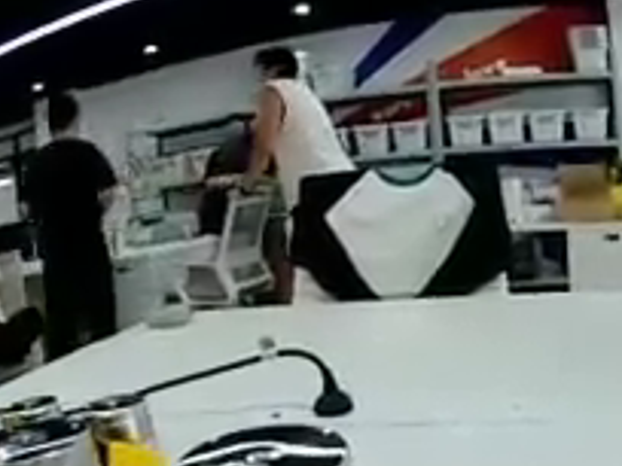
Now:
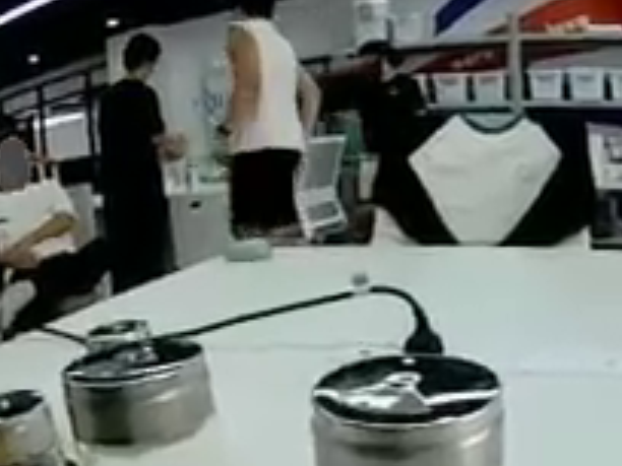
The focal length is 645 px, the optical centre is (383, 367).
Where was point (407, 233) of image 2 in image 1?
[326, 289]
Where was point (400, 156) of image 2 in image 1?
[317, 214]
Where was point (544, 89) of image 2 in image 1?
[464, 136]
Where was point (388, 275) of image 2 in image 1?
[296, 337]
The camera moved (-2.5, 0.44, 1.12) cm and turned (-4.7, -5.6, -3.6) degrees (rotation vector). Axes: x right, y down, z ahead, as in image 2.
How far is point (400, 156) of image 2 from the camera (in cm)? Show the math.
In image 1: (317, 214)
Lens distortion: too large to triangulate
Estimated depth ≈ 131.9 cm
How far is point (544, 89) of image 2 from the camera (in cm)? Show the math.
In image 1: (464, 136)
Lens distortion: too large to triangulate
Estimated depth ≈ 440.0 cm
